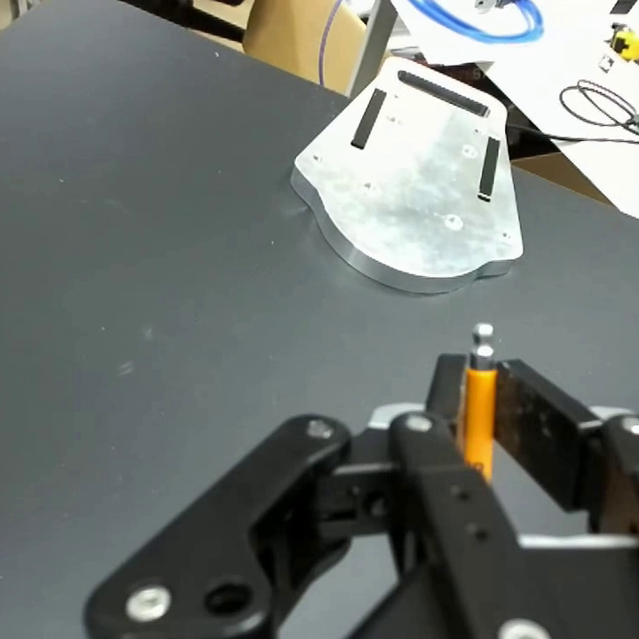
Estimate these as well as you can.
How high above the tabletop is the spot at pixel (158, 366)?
0.0 inches
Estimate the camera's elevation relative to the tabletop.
12.8 inches
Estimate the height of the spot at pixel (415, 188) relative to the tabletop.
0.8 inches
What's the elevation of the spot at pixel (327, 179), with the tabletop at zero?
0.7 inches
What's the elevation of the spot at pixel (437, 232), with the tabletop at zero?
0.7 inches
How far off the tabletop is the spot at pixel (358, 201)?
0.7 inches
